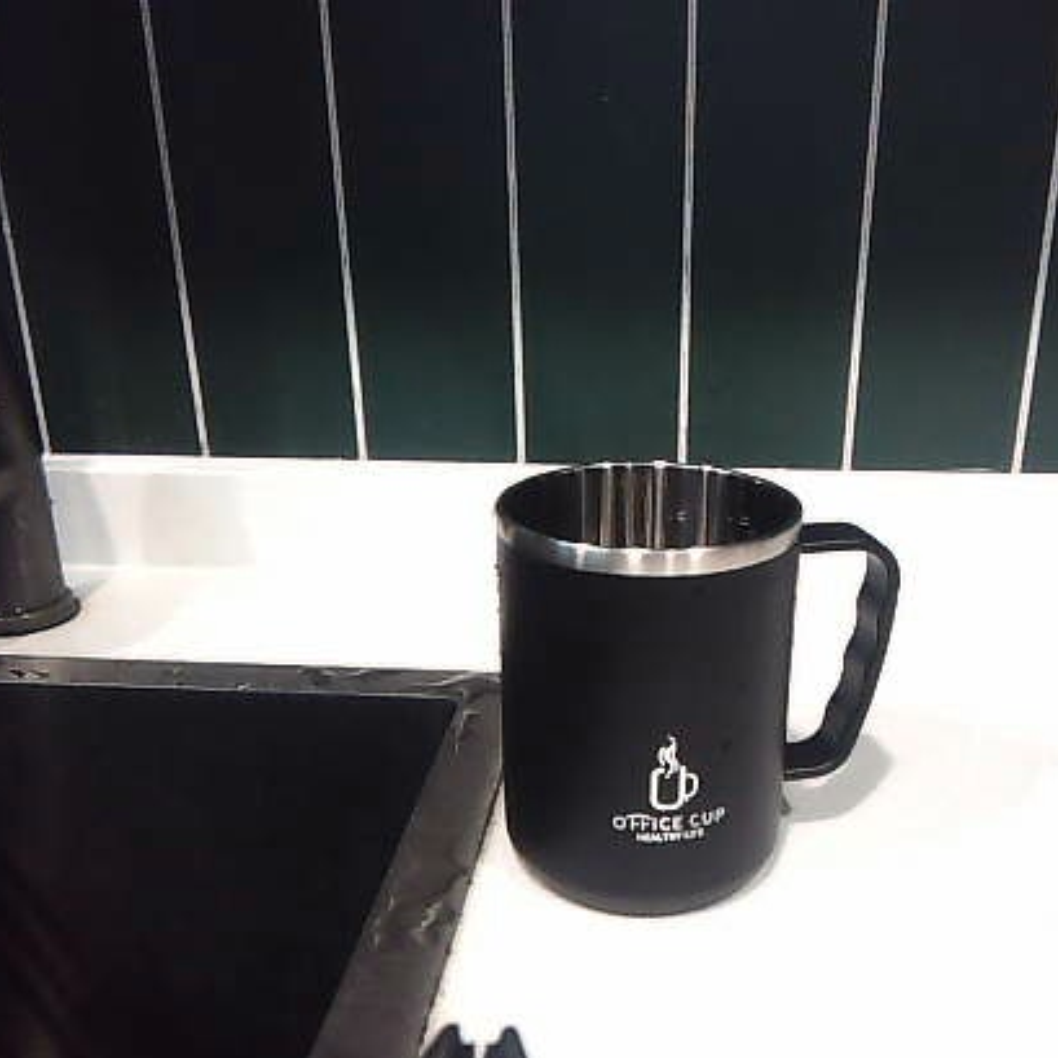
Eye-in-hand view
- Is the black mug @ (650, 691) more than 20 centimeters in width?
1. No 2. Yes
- 1
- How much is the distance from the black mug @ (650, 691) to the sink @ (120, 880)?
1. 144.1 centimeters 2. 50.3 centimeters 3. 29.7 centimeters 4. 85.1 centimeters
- 3
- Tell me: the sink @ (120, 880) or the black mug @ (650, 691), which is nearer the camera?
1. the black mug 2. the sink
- 1
